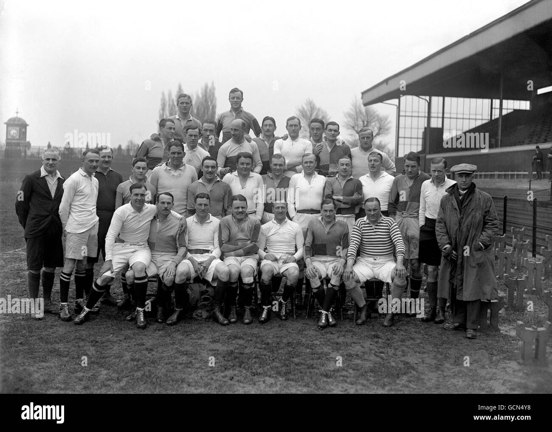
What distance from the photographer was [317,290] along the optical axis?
5.56 meters

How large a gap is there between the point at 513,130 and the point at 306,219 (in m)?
17.1

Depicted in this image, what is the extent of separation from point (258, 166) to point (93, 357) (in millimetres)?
3476

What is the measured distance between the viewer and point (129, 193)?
19.5 feet

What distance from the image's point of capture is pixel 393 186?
6.14 metres

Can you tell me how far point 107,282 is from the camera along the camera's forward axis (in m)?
5.42

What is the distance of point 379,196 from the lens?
246 inches

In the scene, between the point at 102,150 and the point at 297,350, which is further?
the point at 102,150

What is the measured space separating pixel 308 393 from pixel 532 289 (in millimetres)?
4674

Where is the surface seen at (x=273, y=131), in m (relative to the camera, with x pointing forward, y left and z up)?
(7.49, 0.04, 1.34)

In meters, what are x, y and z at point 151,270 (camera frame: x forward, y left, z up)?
(5.50, 1.44, -0.64)

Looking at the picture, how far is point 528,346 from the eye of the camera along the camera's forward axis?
4328 mm

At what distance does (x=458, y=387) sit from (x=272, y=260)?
2.56 meters

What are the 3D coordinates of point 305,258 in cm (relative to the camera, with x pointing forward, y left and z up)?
(571, -36, -51)

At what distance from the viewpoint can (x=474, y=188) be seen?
17.5 feet

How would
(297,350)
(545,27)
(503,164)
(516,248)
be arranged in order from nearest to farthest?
(297,350), (516,248), (545,27), (503,164)

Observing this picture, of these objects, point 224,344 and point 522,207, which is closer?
point 224,344

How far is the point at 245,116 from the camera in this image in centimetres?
780

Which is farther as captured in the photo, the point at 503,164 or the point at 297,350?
the point at 503,164

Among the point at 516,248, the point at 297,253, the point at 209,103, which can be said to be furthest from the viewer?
the point at 209,103

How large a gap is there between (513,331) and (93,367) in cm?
446

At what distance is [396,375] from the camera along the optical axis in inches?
161

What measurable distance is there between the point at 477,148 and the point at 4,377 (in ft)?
58.5
